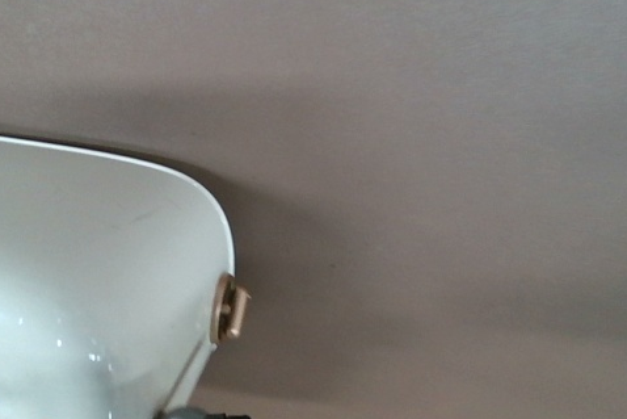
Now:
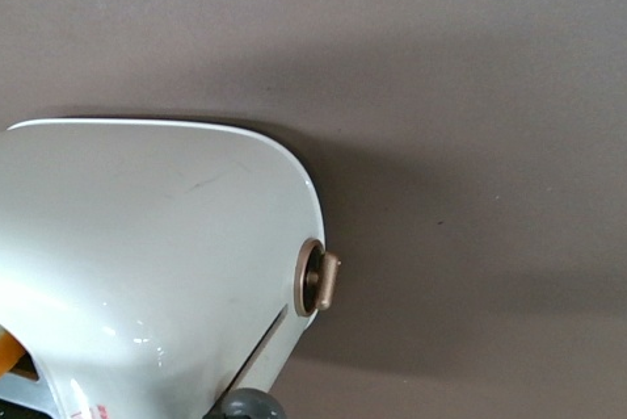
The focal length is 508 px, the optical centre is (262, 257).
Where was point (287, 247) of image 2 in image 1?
[210, 280]
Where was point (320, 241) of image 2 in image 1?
[232, 275]
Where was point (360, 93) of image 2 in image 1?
[276, 150]
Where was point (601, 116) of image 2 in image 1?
[459, 192]
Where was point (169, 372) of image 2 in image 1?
[121, 390]
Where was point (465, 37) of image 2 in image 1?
[365, 117]
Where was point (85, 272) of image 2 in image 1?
[46, 293]
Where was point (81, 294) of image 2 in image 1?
[43, 315]
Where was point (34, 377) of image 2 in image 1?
out of view
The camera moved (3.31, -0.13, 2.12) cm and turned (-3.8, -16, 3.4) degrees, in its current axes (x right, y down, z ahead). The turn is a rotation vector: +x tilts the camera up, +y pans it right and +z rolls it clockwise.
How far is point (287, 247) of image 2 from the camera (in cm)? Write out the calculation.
Match in image 1: (210, 280)
Lens distortion: small
Corrected for the turn = (210, 280) rotated by (3.8, 16, -3.4) degrees = (353, 245)
Disparity in x = 353 - 287 = 66 px
Pixels from centre = 353 - 262 = 91 px
Depth = (focal length × move right - pixels from centre × move ahead) / disparity = (508 × 3.31 - 91 × 2.12) / 66 = (1681.48 - 192.92) / 66 = 1488.56 / 66 = 22.6 cm
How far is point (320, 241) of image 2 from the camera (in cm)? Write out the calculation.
Match in image 1: (232, 275)
Lens distortion: small
Corrected for the turn = (232, 275) rotated by (3.8, 16, -3.4) degrees = (376, 239)
Disparity in x = 376 - 320 = 56 px
Pixels from centre = 376 - 262 = 114 px
Depth = (focal length × move right - pixels from centre × move ahead) / disparity = (508 × 3.31 - 114 × 2.12) / 56 = (1681.48 - 241.68) / 56 = 1439.8 / 56 = 25.7 cm
